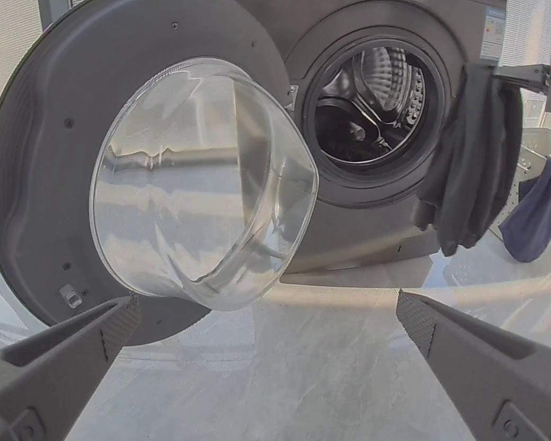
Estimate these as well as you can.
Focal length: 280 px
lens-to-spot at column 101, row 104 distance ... 0.177 metres
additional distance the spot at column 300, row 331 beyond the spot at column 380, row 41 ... 0.263 metres
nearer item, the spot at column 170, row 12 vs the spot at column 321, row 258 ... The spot at column 170, row 12
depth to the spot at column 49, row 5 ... 0.658 metres
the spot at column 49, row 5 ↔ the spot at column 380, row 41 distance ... 1.238 metres
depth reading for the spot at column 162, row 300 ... 0.324 metres
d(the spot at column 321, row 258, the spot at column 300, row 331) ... 0.200 metres
